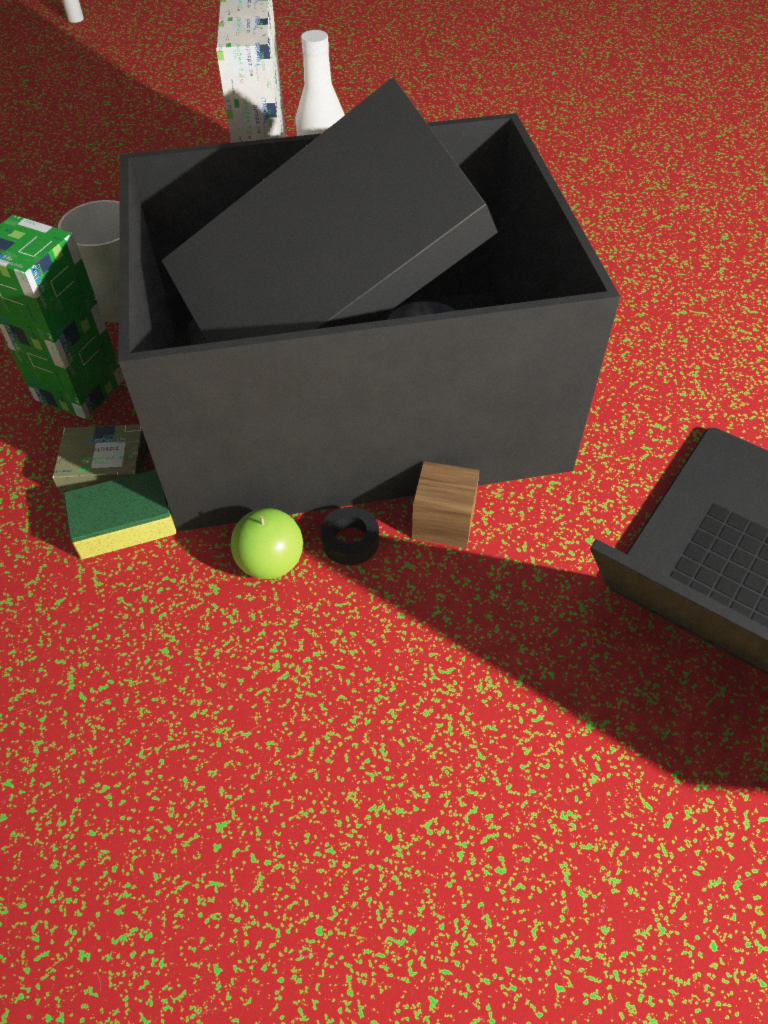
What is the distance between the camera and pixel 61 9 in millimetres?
1524

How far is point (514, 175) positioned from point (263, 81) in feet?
0.920

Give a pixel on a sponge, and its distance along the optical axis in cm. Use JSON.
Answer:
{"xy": [118, 514], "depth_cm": 77.4}

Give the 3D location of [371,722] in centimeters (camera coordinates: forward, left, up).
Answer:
(68.5, 1.0, -17.4)

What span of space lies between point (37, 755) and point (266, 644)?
0.203 metres

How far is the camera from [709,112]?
4.206ft

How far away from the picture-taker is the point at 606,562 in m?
0.578

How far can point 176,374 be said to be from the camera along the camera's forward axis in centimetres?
64.9

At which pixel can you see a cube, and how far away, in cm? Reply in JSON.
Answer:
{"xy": [444, 504], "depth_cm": 75.4}

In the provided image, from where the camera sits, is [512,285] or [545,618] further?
[512,285]

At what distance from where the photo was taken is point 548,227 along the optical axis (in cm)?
78.7

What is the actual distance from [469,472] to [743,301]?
1.567 ft

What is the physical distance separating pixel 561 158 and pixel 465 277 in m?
0.354

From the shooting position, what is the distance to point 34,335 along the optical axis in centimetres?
81.5

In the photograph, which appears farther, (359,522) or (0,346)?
(0,346)

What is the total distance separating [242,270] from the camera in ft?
2.382

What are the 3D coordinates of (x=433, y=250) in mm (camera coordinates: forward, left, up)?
(682, -41, 215)

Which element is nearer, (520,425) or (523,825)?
(523,825)

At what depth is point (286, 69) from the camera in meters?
1.377
